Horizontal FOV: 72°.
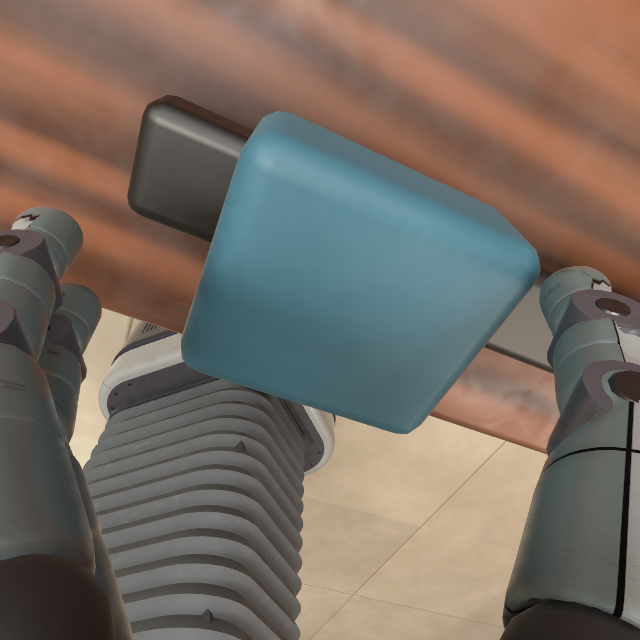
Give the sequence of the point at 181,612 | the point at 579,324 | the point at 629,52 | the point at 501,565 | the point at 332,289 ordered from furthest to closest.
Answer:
the point at 501,565, the point at 181,612, the point at 629,52, the point at 332,289, the point at 579,324

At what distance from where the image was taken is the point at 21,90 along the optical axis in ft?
0.657

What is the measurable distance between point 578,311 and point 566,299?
0.040ft

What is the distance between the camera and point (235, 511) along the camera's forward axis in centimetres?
67.4

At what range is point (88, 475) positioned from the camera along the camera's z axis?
829mm

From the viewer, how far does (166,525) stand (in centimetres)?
65.7

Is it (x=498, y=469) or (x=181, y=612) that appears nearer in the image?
(x=181, y=612)

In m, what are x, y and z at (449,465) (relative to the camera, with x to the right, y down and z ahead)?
(0.441, 0.496, 1.492)

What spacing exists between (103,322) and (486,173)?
3.798 ft

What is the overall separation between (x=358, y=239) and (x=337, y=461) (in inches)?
56.95

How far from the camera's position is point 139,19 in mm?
185

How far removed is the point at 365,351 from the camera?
148 mm

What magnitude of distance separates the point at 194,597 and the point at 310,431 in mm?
500

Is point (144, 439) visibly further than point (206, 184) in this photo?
Yes

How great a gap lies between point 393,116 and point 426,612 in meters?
2.460

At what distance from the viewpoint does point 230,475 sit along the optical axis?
28.22 inches

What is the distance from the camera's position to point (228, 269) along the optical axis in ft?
0.433

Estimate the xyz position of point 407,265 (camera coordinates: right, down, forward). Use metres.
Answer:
(0.026, -0.016, 0.130)

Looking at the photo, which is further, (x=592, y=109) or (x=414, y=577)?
(x=414, y=577)

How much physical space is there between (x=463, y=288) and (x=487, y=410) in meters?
0.208

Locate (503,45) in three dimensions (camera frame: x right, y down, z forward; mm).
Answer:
(80, -119, 190)

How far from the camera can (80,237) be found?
0.387 feet

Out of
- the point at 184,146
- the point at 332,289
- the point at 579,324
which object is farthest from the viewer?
the point at 184,146
